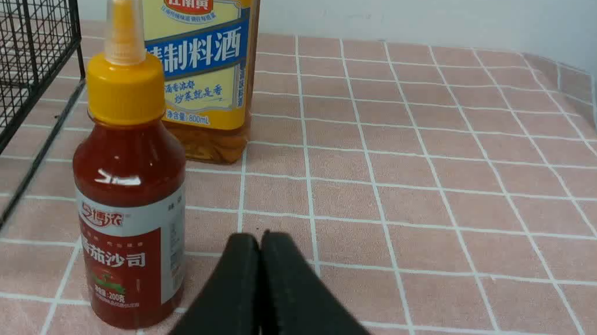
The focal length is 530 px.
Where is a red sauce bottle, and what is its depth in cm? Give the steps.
Pixel: (129, 155)
Opposite edges: (73, 167), (184, 154)
Size in pixels = √((184 - 73)² + (167 - 154)²) = 112 px
Real size ≈ 5.3 cm
Depth = focal length · real size / size in pixels = 530 · 5.3 / 112 = 25.1 cm
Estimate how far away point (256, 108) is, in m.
0.500
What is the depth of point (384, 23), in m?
0.637
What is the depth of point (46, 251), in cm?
34.1
